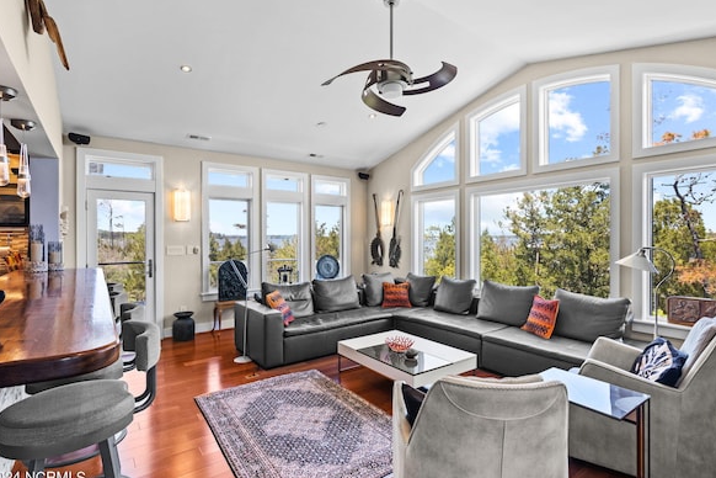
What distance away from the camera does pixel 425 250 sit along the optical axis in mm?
6237

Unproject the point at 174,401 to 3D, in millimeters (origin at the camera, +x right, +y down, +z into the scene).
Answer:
(-1529, 1348, 3304)

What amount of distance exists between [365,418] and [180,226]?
3817 millimetres

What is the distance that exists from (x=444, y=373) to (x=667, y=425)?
4.57ft

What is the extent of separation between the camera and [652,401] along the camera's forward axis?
2.12 metres

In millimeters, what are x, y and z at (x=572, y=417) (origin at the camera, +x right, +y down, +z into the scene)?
(1334, 1103, 2388)

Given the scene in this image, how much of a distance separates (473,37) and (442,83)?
1419 millimetres

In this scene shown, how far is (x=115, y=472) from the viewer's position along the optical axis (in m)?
1.53

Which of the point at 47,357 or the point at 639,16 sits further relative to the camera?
the point at 639,16

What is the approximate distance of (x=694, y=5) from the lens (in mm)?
2820

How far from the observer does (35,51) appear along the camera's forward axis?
99.3 inches

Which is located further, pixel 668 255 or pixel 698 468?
pixel 668 255

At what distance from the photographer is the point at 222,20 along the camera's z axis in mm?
3191

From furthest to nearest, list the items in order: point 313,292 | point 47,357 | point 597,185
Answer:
point 313,292 > point 597,185 > point 47,357

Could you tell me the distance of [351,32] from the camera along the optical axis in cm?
353

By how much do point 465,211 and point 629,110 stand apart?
2.20 m

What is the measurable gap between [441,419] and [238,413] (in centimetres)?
210

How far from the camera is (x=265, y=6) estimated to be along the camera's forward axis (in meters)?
3.12

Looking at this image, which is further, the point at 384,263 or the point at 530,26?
the point at 384,263

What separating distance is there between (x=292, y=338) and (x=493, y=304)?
7.48 feet

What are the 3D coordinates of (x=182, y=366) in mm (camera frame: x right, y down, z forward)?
(-1828, 1330, 4139)

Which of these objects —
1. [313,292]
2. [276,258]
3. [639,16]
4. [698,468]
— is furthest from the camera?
[276,258]

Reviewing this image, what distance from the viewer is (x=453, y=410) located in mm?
1433
